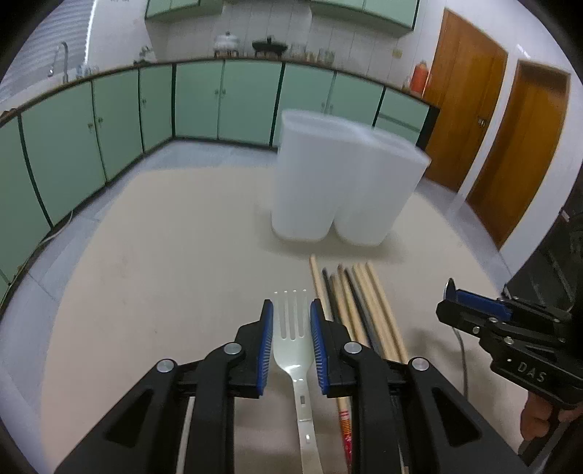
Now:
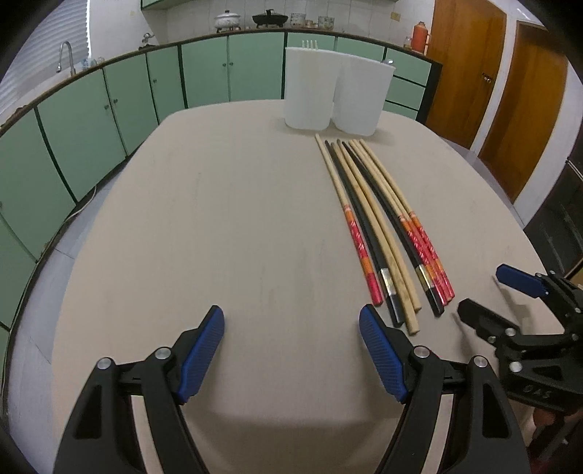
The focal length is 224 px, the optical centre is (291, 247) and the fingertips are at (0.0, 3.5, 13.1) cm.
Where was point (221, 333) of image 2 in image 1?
out of view
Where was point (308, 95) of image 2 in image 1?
[309, 197]
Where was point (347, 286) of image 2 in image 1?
out of view
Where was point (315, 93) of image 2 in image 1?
[318, 194]
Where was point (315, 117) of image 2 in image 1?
[312, 226]
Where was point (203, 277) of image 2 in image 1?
out of view
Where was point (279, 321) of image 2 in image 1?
out of view
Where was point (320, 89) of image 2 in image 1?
[326, 189]
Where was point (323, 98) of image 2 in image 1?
[327, 202]
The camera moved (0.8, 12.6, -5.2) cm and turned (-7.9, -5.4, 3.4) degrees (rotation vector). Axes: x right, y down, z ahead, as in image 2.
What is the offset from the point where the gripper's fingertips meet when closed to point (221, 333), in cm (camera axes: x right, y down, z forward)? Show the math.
In image 1: out of view, so can't triangulate
Depth: about 11.2 cm
Right of the camera: about -3.8 cm
Down from the camera: about 4.7 cm
Offset = (right, down, depth) - fingertips = (-3.8, 4.7, 11.2) - (0.0, 3.5, 13.1) = (-3.8, 1.2, -1.9) cm
Between the fingers? maybe
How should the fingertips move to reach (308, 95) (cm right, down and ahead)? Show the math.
In image 1: (309, 197)
Lens distortion: too large to triangulate
Depth: about 24.6 cm
Right of the camera: about 2.3 cm
Down from the camera: about -20.1 cm
Offset = (right, down, depth) - fingertips = (2.3, -20.1, 24.6) - (0.0, 3.5, 13.1) = (2.3, -23.6, 11.5) cm
Between the fingers? no
